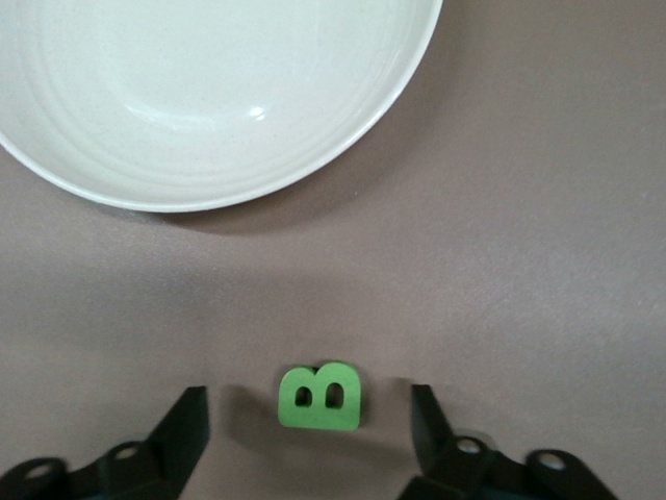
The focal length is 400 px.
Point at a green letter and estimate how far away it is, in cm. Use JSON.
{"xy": [319, 398], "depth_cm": 15.2}
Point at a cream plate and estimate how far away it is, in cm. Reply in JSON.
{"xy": [144, 104], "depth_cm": 17.1}
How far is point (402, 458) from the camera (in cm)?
15.2
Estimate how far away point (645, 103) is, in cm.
16.3
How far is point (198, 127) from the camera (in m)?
0.168
